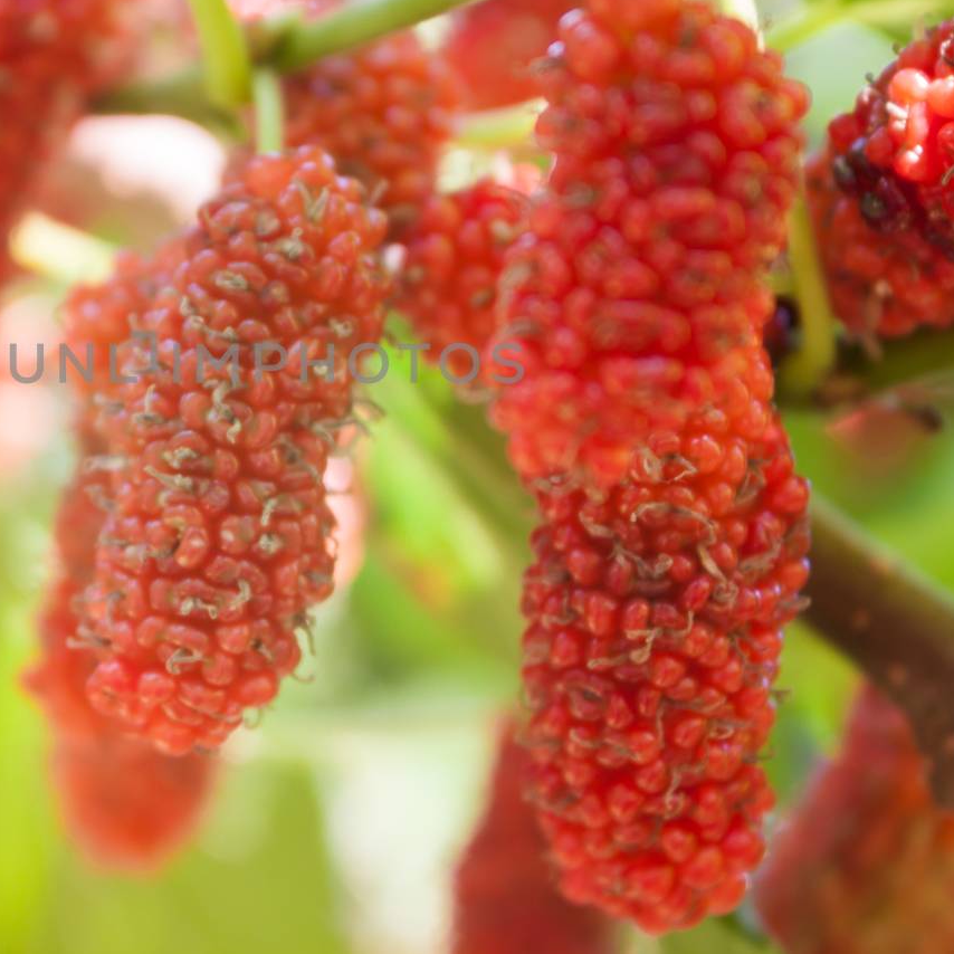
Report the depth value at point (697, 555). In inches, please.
About 4.1 in.
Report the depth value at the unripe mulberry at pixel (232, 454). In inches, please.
About 4.1 in.
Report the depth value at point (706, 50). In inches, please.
About 3.8 in.
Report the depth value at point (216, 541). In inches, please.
About 4.1 in.
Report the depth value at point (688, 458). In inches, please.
About 4.0 in.
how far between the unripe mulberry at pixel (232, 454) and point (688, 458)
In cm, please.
About 1.9 cm.
